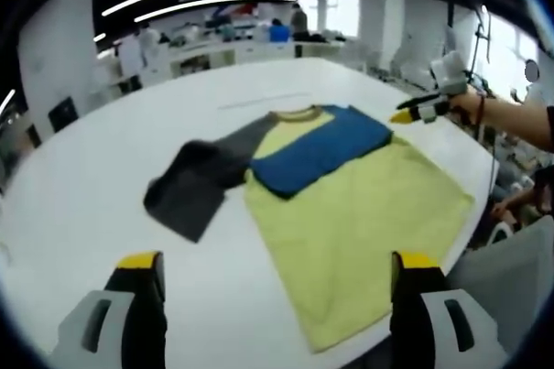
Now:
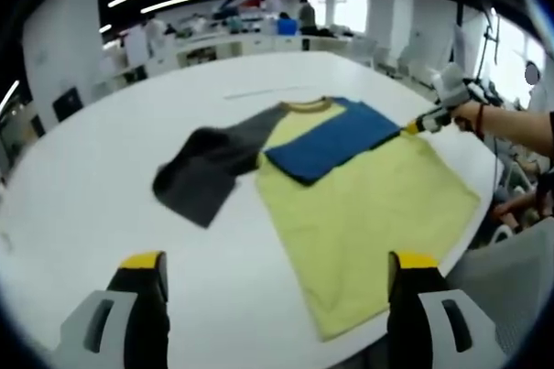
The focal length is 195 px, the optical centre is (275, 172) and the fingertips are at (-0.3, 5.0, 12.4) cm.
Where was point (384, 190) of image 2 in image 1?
[374, 198]
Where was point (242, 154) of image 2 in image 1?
[231, 166]
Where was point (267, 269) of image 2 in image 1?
[257, 283]
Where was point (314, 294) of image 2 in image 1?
[304, 307]
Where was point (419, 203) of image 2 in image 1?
[411, 209]
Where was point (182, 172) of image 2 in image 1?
[172, 187]
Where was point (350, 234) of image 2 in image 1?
[339, 244]
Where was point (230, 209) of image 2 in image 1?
[220, 222]
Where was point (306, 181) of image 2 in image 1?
[294, 192]
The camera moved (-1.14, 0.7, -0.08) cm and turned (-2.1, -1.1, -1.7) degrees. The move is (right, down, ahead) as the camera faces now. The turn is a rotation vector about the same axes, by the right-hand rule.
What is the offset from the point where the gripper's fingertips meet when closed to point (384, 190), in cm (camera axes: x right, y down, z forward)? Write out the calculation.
In image 1: (374, 198)
Lens distortion: too large to triangulate
Depth ≈ 25.5 cm
Right of the camera ≈ 16.0 cm
Down from the camera ≈ 2.8 cm
From the fingertips = (right, down, depth) − fingertips = (16.0, 2.8, 25.5) − (-0.3, 5.0, 12.4) = (16.3, -2.2, 13.1) cm
If I closed now, would that point be between the fingertips? no
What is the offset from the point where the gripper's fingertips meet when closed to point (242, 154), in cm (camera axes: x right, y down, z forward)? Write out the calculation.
In image 1: (231, 166)
Lens distortion: small
Corrected for the turn = (231, 166) rotated by (2.1, 1.1, 1.7) degrees = (235, 158)
Disparity in x = 235 − 242 = -7 px, too small to triangulate
Depth ≈ 30.6 cm
Right of the camera = (x − centre x) × depth / focal length = (242 − 275) × 30.6 / 195 = -5.2 cm
Down from the camera = (y − centre y) × depth / focal length = (154 − 172) × 30.6 / 195 = -2.8 cm
From the fingertips = (right, down, depth) − fingertips = (-5.2, -2.8, 30.6) − (-0.3, 5.0, 12.4) = (-4.9, -7.8, 18.2) cm
If I closed now, would that point be between the fingertips? no
